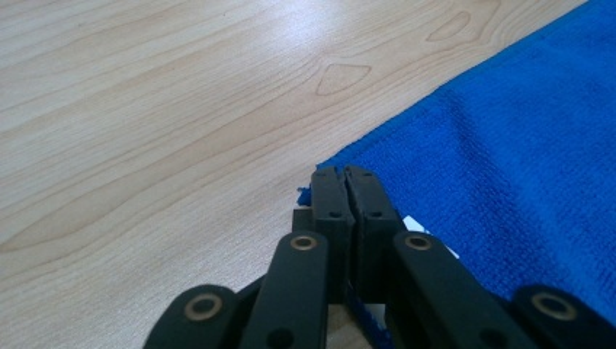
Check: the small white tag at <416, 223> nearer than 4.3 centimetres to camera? No
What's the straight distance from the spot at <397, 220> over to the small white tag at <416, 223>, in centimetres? Close to 2.0 centimetres.
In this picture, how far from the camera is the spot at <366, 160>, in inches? Somewhere near 4.1 inches.
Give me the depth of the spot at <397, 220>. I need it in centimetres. It's 7.5 centimetres away.
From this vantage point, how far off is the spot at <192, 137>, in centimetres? Roughly 12.5 centimetres from the viewpoint.
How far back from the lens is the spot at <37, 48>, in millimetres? Depth: 142 millimetres.
